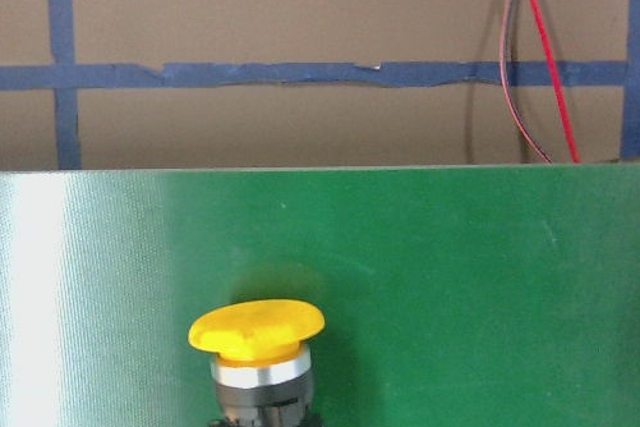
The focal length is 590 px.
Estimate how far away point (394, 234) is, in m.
0.185
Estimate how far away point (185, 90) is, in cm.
24.5
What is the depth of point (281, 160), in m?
0.249
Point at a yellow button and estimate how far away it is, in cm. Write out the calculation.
Pixel: (253, 334)
Edges: (189, 333), (316, 333)
Apparent size = 316 - 189 = 127 px
Physical size ≈ 3.7 cm
Depth = focal length × physical size / apparent size = 590 × 3.7 / 127 = 17.2 cm
